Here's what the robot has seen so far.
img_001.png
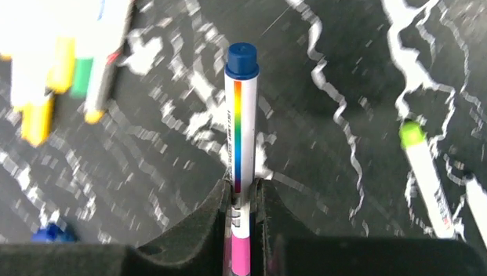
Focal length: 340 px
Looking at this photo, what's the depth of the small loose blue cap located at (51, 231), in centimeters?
33.6
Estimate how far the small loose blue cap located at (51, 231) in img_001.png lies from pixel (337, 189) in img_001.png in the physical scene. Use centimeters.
28.6
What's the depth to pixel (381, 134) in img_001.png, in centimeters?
16.5
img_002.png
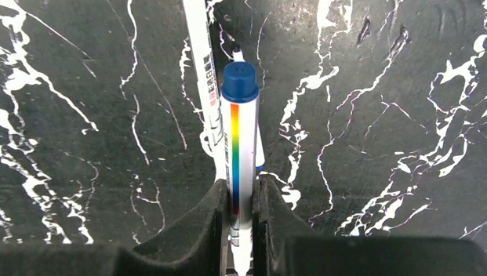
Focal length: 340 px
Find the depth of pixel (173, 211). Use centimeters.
26.5
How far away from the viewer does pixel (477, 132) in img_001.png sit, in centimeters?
14.8
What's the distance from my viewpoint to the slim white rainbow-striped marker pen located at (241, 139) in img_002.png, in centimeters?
10.9
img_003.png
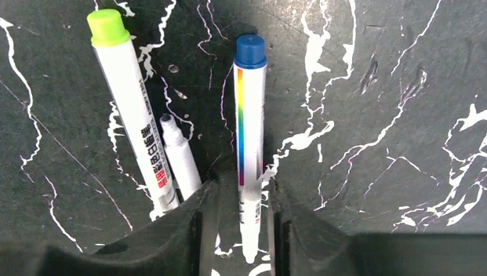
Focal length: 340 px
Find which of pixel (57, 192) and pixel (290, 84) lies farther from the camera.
pixel (57, 192)
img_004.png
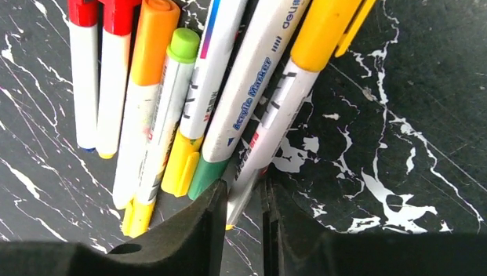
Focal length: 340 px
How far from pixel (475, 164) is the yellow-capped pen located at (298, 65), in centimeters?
7.0
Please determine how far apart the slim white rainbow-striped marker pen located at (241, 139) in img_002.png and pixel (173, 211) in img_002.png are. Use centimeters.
17.5
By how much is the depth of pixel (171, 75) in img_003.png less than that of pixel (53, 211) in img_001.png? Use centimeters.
20.5
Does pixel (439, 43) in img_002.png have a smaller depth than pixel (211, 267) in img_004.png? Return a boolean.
false
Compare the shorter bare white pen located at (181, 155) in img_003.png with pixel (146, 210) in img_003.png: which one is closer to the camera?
shorter bare white pen located at (181, 155) in img_003.png
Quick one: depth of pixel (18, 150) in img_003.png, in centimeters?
12.9
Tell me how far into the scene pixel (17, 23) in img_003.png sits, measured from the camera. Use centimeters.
10.1
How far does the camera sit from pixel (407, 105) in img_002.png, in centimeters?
20.5
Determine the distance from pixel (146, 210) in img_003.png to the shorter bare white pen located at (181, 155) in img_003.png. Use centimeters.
4.5
